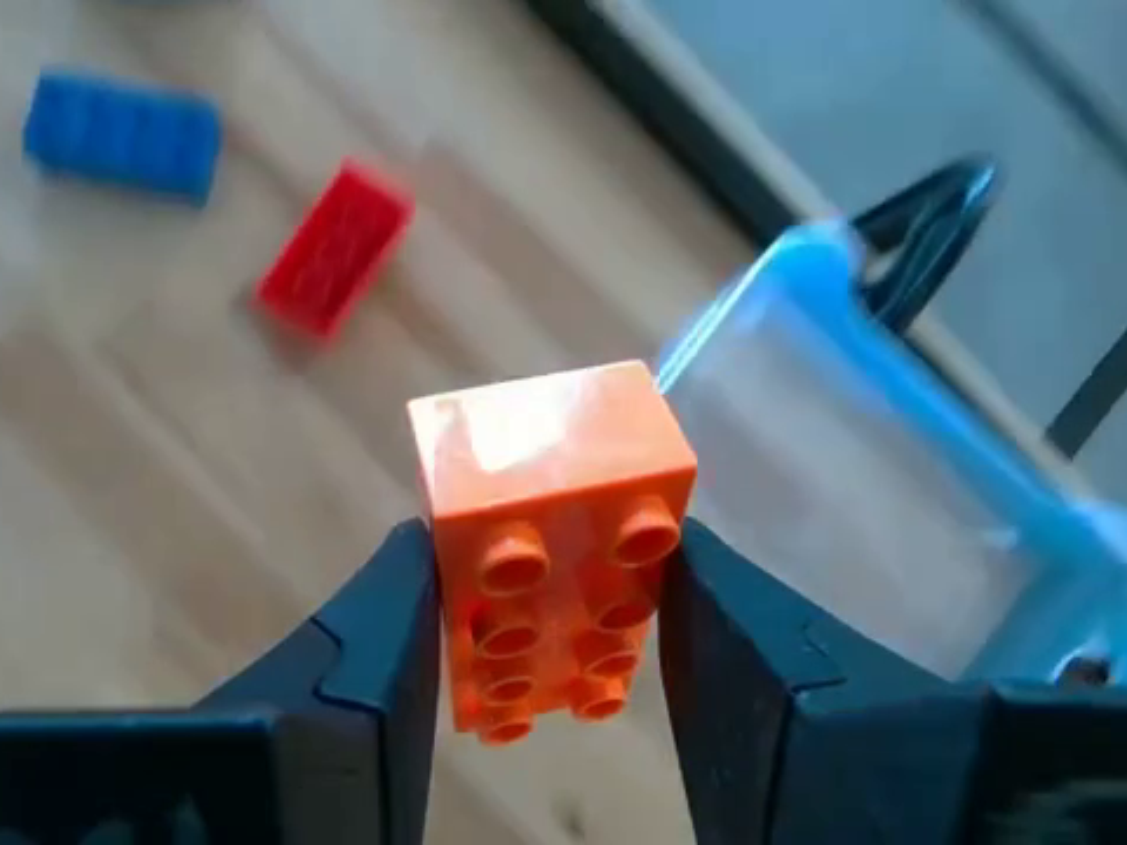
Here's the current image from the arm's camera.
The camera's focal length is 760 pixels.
**If the image were displayed upside down on a monitor, which of the orange block near (559, 465) or the blue block near (120, 132) would a viewer see further down the screen?**
the blue block

**Turned a quarter turn clockwise, would the orange block near (559, 465) sit above the blue block near (120, 132) in the picture?**
no

**When the orange block near (559, 465) is pulled away from the blue block near (120, 132), which side of the orange block near (559, 465) goes first, right or left?**
right

**In a depth map where nearer surfaces are rendered brighter, which of the blue block near (120, 132) or the orange block near (559, 465) would appear darker?**
the blue block

